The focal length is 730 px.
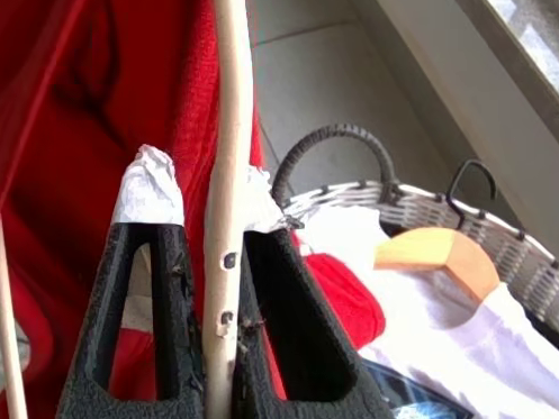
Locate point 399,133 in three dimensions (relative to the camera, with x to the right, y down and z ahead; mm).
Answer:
(185, -123, 1227)

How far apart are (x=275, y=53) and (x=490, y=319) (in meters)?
0.721

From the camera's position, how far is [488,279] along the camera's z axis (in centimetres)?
71.4

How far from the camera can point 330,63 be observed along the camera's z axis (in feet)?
4.218

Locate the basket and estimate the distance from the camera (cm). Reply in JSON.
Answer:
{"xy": [544, 279], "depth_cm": 74.7}

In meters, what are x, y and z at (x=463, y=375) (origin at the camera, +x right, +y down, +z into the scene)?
(0.153, 0.142, 0.666)

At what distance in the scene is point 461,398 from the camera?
64.8 cm

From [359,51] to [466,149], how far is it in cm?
28.0

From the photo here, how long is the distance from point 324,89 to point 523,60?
1.207ft

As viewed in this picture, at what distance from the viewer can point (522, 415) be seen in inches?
25.34

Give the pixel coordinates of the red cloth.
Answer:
[73,19]

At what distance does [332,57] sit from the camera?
1292 mm

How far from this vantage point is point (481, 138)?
1.096 meters

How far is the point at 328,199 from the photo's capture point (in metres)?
0.759

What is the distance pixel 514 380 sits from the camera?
0.682 metres
